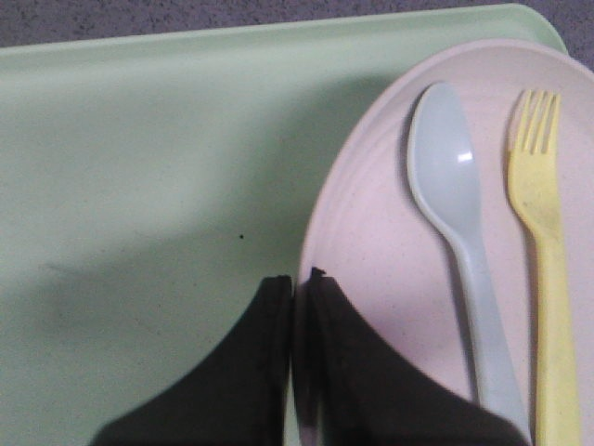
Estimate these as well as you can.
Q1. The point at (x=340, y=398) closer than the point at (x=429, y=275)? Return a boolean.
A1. True

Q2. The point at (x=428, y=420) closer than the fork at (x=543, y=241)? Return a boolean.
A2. True

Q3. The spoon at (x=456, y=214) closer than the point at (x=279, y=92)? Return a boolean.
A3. True

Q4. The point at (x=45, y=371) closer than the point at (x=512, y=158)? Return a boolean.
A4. True

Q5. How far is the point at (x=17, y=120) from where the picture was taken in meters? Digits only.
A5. 0.179

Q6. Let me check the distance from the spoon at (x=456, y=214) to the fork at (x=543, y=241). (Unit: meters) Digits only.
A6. 0.047

